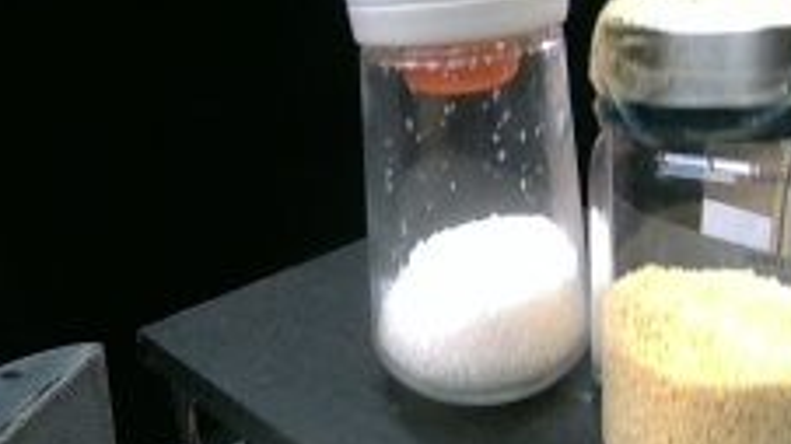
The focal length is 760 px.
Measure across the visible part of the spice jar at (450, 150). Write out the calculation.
Actual size ≈ 5.4 cm
Opposite edges: (365, 154), (572, 145)
Apparent size = √((572 - 365)² + (154 - 145)²) = 207 px
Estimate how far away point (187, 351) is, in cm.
27.5
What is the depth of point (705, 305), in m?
0.151
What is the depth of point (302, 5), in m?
1.290
